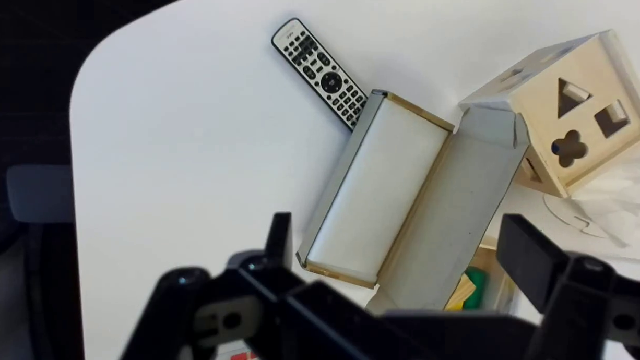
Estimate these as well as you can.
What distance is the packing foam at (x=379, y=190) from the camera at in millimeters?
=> 535
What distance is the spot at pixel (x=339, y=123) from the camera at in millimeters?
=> 566
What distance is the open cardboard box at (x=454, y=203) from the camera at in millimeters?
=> 498
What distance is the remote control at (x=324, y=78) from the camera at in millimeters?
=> 539
